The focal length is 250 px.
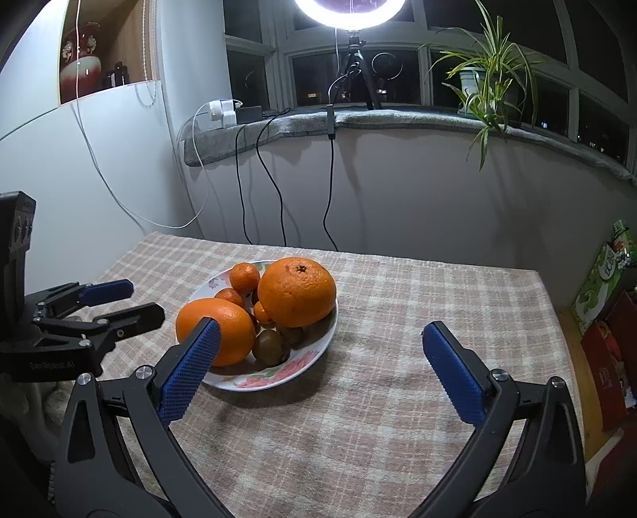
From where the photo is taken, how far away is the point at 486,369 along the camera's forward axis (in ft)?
0.218

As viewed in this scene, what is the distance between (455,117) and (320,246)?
0.419 meters

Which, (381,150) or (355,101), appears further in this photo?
(355,101)

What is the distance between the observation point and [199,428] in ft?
0.518

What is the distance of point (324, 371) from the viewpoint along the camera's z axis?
0.210 meters

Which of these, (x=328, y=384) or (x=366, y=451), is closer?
(x=366, y=451)

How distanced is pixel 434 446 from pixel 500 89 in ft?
1.424

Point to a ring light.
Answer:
(350, 12)

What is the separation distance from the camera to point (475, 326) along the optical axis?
223 millimetres

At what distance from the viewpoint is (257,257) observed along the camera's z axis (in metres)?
0.381

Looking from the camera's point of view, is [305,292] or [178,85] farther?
[178,85]

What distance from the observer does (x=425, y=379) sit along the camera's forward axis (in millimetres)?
187

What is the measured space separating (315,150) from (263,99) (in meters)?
0.843

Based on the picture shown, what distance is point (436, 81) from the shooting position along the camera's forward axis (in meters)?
0.822

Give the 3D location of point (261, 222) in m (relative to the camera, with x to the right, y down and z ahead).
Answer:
(-0.150, -0.073, 0.612)

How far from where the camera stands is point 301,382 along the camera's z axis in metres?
0.202

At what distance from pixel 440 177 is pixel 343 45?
0.941 metres

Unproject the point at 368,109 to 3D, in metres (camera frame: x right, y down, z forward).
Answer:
(0.104, -0.303, 0.455)
